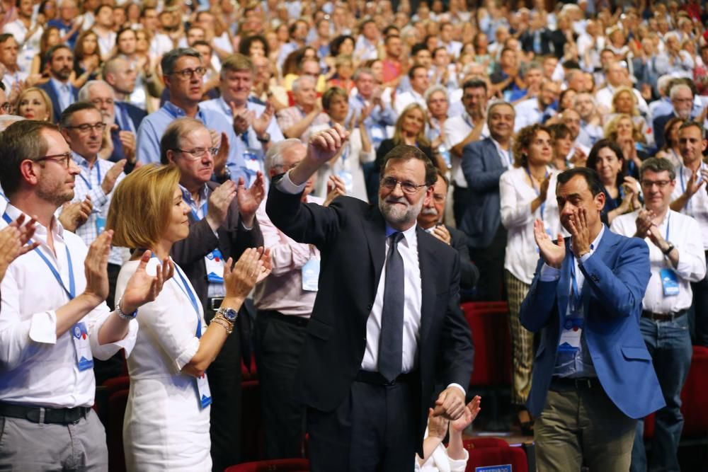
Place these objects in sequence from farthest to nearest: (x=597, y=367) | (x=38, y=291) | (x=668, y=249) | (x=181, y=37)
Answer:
(x=181, y=37)
(x=668, y=249)
(x=597, y=367)
(x=38, y=291)

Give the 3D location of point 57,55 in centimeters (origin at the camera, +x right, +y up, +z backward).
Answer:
(-234, 142, -699)

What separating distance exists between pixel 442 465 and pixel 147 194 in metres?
1.61

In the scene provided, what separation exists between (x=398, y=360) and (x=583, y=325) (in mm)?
1185

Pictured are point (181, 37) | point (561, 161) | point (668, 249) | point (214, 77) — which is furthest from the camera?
point (181, 37)

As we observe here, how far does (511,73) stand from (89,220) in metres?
7.68

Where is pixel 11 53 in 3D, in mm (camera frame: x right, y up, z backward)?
(-2715, 1449, -7031)

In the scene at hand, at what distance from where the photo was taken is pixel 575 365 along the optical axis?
400cm

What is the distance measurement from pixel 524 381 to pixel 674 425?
0.95m

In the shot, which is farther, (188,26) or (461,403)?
(188,26)

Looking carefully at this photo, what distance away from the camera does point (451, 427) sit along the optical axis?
3.64 meters

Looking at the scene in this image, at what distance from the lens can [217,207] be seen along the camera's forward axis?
3.72m

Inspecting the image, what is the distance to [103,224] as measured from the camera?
4.83 meters

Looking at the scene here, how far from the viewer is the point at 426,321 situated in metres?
3.29

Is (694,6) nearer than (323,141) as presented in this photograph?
No

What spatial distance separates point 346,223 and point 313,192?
11.2ft

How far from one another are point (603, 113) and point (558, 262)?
5.99 meters

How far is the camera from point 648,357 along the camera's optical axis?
402cm

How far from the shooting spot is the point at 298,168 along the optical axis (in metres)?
2.90

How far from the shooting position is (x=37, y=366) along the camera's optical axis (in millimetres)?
2717

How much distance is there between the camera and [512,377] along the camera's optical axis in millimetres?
5738

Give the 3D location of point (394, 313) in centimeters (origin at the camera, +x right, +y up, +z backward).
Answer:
(15, -28, -324)

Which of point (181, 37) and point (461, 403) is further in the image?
point (181, 37)
